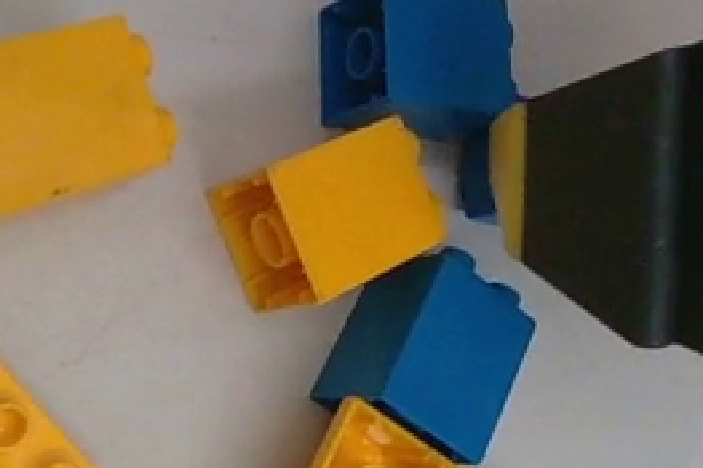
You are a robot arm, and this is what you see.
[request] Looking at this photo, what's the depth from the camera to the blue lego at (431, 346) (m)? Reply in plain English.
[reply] The blue lego at (431, 346) has a depth from the camera of 0.239 m.
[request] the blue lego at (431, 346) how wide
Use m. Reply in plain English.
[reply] The width across the blue lego at (431, 346) works out to 0.042 m.
